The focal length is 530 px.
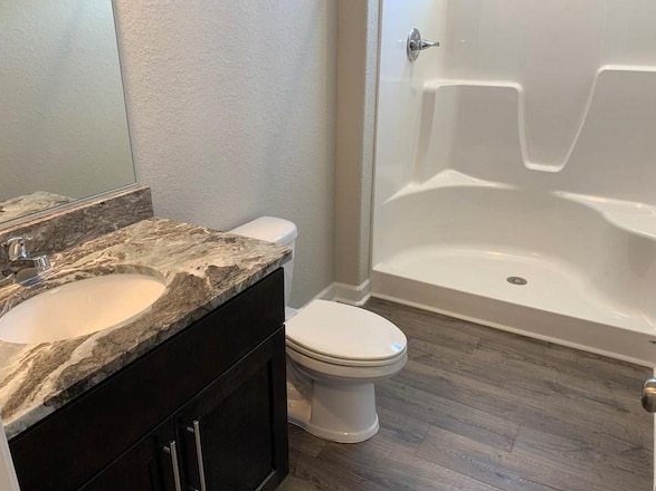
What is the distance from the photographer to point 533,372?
223 cm

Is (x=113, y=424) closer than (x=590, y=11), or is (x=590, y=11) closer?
(x=113, y=424)

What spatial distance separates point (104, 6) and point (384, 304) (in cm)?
191

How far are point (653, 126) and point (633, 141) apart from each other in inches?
4.5

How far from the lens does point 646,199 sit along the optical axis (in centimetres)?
289

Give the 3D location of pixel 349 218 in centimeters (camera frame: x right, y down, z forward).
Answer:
(10, -13, 260)

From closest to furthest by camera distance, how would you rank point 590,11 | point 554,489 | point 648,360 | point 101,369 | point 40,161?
point 101,369 < point 40,161 < point 554,489 < point 648,360 < point 590,11

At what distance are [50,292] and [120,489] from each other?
1.49 ft

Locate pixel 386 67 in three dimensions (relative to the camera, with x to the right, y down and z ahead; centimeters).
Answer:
(27, -84, 251)

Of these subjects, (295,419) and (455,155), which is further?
(455,155)

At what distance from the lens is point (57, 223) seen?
1294mm

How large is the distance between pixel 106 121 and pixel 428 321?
1.76m

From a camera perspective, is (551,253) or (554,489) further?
(551,253)

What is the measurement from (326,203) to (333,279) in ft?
1.45

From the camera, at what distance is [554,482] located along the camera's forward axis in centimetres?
169

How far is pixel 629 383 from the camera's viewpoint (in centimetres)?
215

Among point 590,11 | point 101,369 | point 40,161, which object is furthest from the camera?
point 590,11

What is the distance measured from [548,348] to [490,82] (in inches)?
65.3

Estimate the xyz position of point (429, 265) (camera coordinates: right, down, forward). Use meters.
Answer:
(0.58, 0.11, 3.04)

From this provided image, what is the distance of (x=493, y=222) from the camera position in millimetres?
3196

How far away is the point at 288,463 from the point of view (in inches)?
66.1

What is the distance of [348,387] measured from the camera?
1792 millimetres

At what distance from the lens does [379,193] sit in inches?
107
